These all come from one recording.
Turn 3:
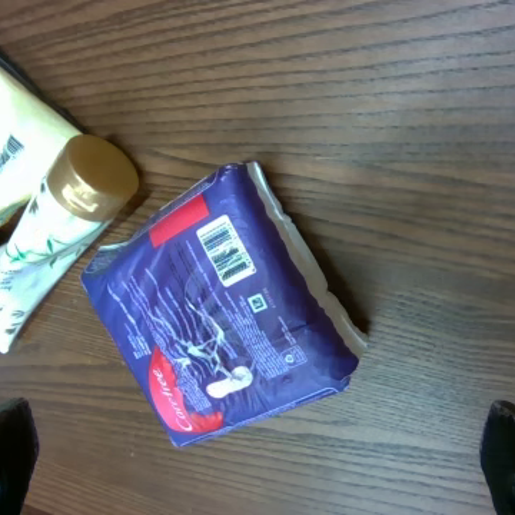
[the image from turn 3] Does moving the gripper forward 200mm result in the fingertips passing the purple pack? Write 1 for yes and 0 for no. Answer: 1
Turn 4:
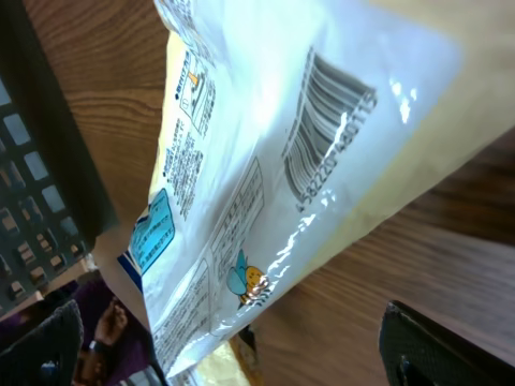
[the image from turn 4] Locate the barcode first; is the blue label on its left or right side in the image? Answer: left
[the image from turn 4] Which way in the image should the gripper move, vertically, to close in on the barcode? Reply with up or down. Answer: up
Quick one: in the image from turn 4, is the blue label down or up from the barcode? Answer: down
